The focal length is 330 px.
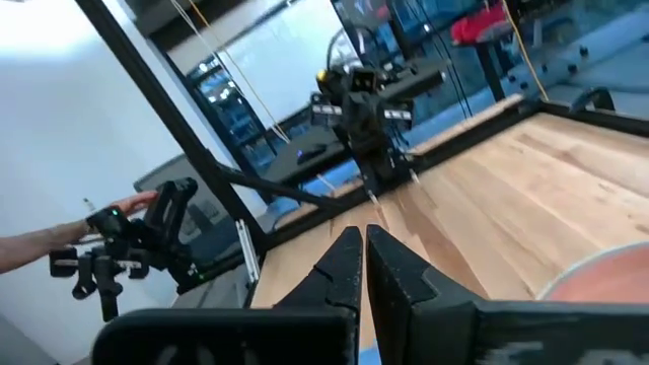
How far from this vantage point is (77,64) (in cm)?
244.4

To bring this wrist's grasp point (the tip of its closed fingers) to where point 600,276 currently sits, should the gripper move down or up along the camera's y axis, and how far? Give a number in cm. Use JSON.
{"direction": "down", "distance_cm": 5.6}

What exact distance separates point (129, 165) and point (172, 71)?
126.5 centimetres

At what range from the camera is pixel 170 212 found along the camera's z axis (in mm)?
895

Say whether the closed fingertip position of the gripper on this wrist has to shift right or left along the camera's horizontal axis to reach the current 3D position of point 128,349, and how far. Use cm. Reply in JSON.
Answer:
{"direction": "left", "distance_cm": 3.3}

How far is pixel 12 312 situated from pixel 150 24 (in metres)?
2.74

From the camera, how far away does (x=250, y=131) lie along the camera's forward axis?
11.739 ft

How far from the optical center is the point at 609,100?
60.2 cm

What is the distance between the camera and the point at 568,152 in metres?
0.55

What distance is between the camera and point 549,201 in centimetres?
47.5

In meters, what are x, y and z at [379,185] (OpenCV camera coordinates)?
(0.117, 0.007, 0.787)

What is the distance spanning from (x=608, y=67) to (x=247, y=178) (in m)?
3.26

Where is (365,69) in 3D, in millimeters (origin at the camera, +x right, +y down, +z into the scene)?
(62, -202, 586)

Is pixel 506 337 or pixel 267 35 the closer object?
pixel 506 337

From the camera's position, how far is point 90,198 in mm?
2576

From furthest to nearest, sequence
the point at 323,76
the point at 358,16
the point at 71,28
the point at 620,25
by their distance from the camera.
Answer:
the point at 620,25 → the point at 71,28 → the point at 358,16 → the point at 323,76

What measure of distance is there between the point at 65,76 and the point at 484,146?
2980mm

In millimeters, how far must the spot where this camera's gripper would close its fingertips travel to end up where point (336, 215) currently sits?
702

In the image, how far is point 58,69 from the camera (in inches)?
95.00

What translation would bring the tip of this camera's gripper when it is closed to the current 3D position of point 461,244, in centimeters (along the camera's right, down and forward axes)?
(18.7, 7.6, 38.4)

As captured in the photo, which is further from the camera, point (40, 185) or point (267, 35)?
point (267, 35)

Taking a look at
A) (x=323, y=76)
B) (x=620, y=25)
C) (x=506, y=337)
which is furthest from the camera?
(x=620, y=25)

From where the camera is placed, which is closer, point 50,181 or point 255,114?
point 50,181

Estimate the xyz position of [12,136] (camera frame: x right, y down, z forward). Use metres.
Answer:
(-2.327, -0.334, 2.370)

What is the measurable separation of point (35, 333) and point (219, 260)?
2843mm

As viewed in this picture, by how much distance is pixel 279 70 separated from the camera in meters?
3.18

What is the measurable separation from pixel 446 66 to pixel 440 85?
0.198 ft
